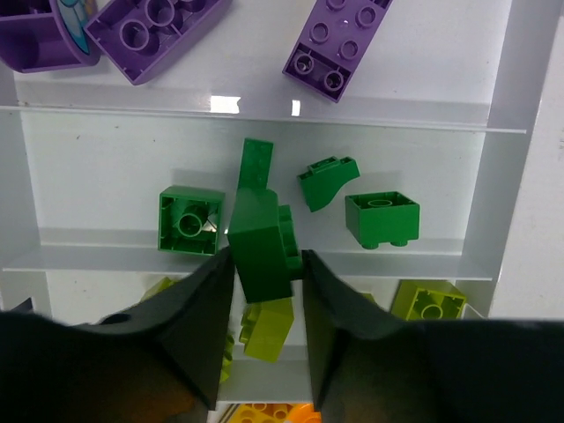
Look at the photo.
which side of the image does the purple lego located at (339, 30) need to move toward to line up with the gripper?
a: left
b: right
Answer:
a
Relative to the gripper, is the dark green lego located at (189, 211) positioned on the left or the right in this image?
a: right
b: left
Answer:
b
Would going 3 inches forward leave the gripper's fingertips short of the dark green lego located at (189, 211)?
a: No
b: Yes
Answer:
a
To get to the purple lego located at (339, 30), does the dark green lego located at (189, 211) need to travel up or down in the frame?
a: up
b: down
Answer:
a
